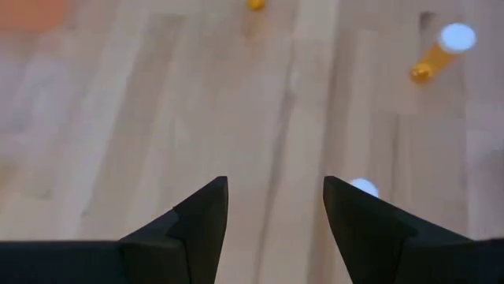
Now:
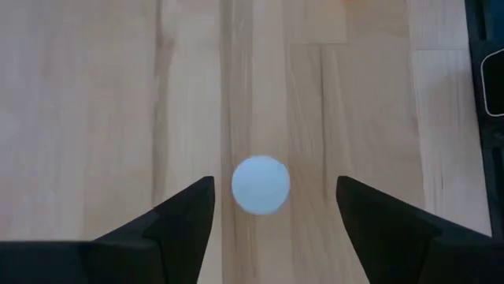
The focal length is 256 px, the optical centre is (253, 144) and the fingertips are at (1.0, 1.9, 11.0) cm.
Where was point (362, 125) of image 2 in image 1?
[421, 179]
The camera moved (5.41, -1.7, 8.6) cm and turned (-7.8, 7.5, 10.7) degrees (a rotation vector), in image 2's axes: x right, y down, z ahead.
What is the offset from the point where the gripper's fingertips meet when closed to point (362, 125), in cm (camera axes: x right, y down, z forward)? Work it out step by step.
In image 1: (421, 179)
Lens distortion: small, but the point shifts too little to triangulate reliably
Depth ≈ 17.8 cm
Right of the camera = (x − centre x) × depth ÷ focal length = (362 − 253) × 17.8 ÷ 256 = 7.6 cm
Down from the camera = (y − centre y) × depth ÷ focal length = (125 − 144) × 17.8 ÷ 256 = -1.3 cm
From the fingertips = (right, down, depth) − fingertips = (7.6, -1.3, 17.8) − (1.0, 1.9, 11.0) = (6.6, -3.2, 6.8) cm
Would the fingertips close on that exact spot? no
